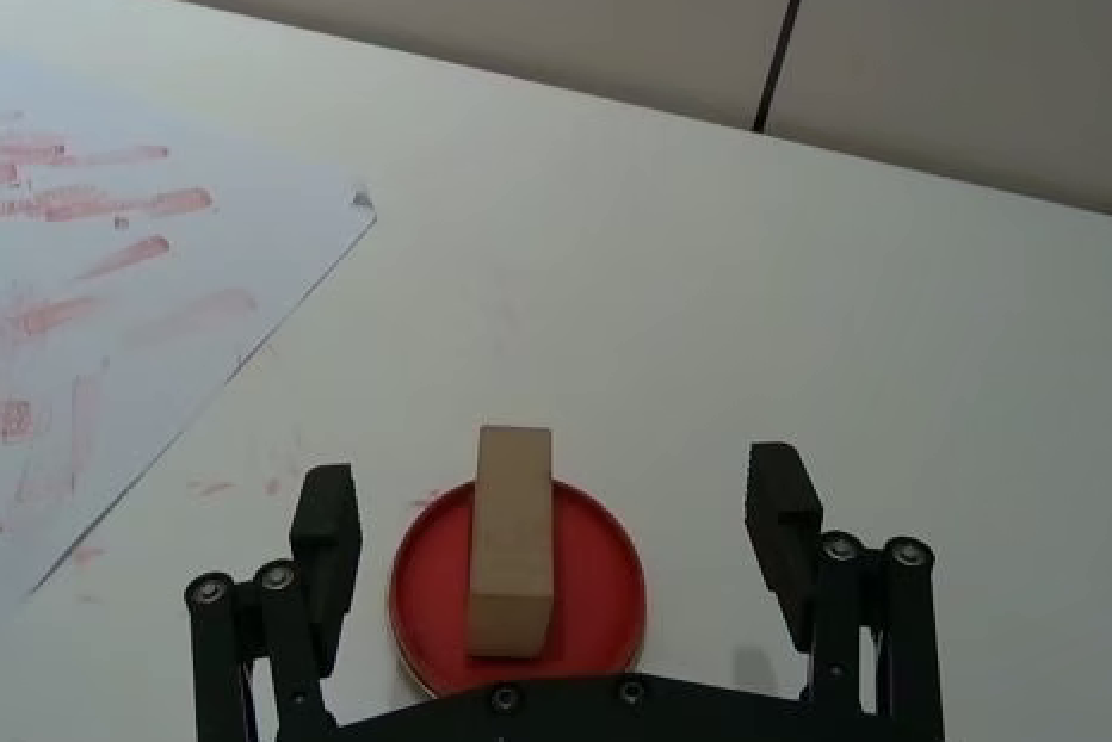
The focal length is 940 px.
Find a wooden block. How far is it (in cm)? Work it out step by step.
Pixel: (511, 504)
Edges: (510, 428), (510, 654)
Apparent size = 654 - 428 = 226 px
Actual size ≈ 5.3 cm
Distance = focal length × actual size / apparent size = 940 × 5.3 / 226 = 22.0 cm
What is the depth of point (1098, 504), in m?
0.29
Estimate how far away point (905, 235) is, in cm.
37.3
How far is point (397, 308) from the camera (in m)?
0.32
